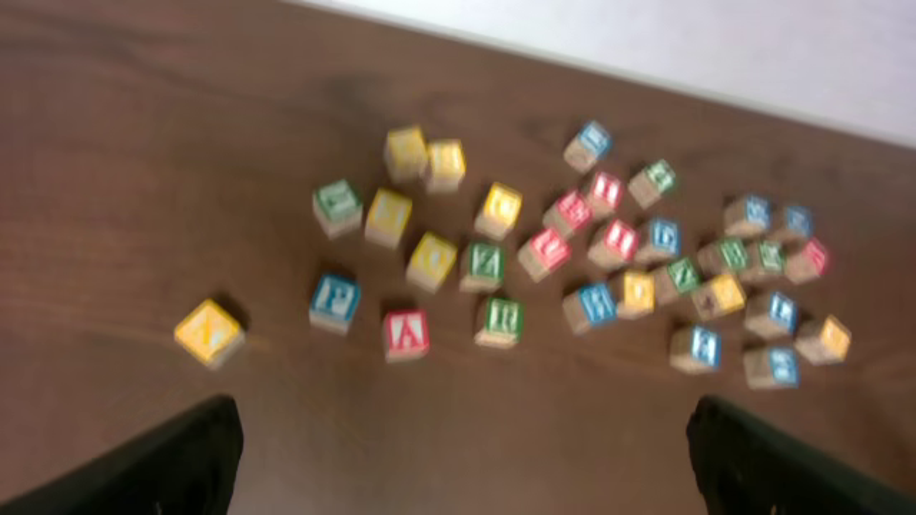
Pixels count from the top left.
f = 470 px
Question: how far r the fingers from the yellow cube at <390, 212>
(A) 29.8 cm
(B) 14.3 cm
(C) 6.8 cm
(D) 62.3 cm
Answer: (A)

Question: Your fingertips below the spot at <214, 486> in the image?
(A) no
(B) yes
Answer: (A)

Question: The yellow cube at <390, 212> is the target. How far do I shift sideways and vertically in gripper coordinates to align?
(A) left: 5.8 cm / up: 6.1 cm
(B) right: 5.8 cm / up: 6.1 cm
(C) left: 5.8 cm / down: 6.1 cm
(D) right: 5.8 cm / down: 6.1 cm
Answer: (C)

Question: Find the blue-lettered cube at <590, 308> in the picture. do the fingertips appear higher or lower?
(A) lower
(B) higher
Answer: (A)

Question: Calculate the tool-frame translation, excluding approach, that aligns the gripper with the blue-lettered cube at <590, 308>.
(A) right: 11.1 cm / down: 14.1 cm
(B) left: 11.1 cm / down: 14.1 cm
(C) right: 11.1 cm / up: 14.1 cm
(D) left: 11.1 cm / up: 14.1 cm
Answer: (A)

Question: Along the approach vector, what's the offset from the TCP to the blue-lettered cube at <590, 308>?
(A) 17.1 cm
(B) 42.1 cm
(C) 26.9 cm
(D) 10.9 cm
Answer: (C)

